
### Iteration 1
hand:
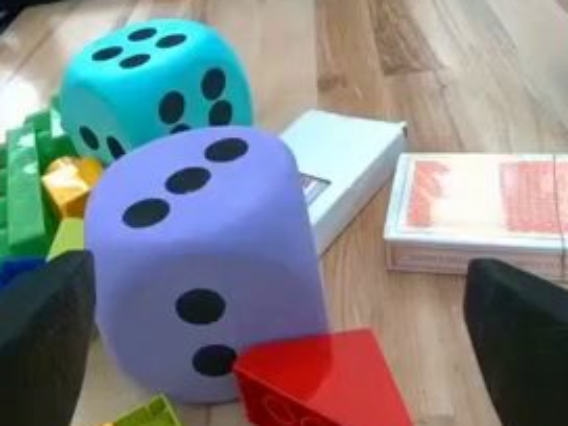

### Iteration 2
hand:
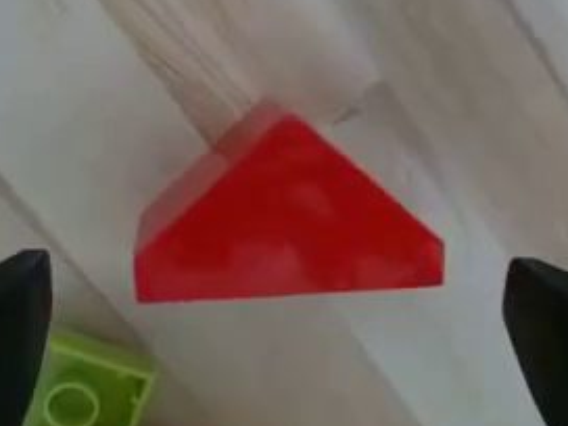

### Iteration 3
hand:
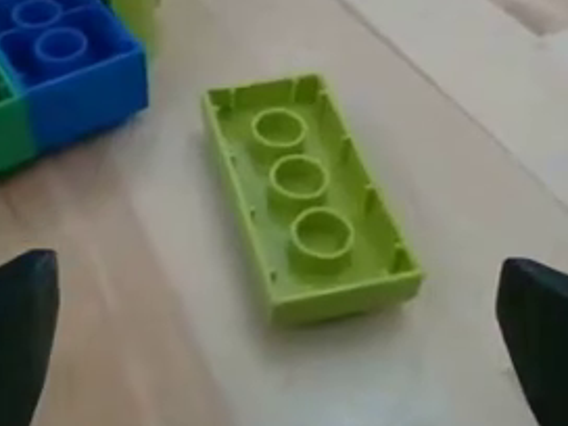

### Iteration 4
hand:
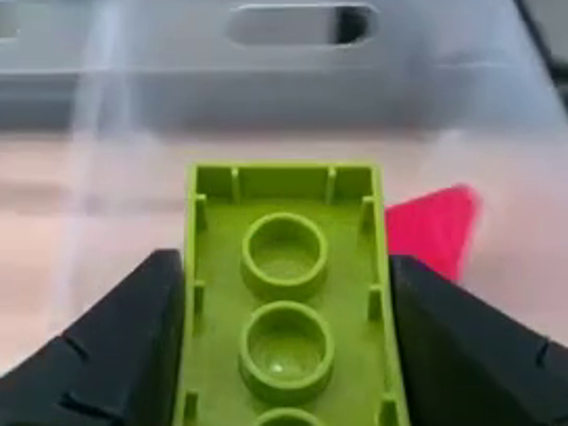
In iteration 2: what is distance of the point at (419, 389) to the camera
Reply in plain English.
Close to 190 millimetres.

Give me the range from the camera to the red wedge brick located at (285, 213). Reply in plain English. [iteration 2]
Around 134 millimetres.

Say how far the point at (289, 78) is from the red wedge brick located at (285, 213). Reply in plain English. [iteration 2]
Around 42 millimetres, point to point.

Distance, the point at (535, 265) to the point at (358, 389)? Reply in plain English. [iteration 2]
The distance is about 92 millimetres.

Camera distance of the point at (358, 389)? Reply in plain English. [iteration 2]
Somewhere near 187 millimetres.

